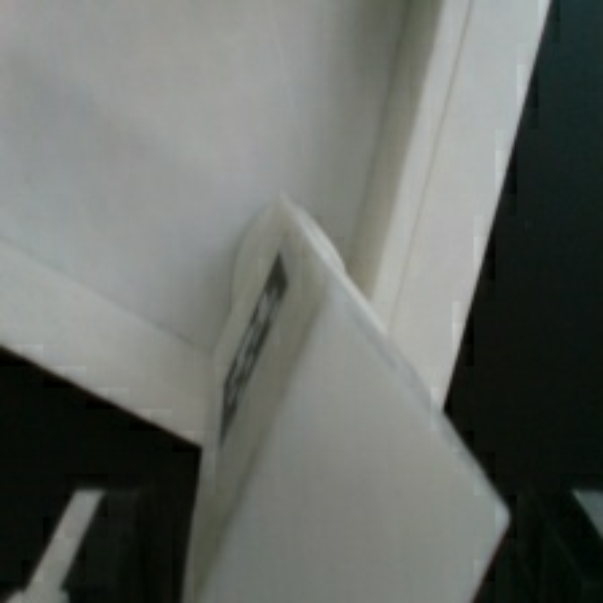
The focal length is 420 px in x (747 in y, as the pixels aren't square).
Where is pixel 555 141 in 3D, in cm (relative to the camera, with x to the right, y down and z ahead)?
(8.7, -3.0, 14.8)

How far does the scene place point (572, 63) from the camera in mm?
145

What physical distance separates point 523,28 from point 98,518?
4.66 inches

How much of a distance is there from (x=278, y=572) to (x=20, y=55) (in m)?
0.116

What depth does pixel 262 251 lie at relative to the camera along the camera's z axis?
113mm

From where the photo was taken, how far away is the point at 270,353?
2.52 inches

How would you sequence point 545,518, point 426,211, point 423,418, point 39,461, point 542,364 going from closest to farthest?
point 423,418
point 545,518
point 426,211
point 39,461
point 542,364

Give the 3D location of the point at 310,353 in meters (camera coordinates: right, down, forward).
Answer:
(0.001, 0.004, 0.051)

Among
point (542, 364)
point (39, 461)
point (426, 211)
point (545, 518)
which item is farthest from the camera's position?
point (542, 364)

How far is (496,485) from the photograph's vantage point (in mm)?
165

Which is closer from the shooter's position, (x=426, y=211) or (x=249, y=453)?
(x=249, y=453)

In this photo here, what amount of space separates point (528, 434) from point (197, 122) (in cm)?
13.7

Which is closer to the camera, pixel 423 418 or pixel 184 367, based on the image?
pixel 423 418

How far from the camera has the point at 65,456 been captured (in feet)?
0.454

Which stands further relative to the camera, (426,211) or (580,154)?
(580,154)

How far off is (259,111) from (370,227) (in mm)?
39

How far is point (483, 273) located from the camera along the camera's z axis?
0.151 meters

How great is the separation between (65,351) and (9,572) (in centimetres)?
6.8

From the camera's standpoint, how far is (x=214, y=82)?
0.127 metres

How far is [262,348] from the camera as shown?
7.0cm

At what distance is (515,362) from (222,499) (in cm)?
13.4

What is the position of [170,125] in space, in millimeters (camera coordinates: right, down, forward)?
(-40, -29, 127)

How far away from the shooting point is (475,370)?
0.156 meters
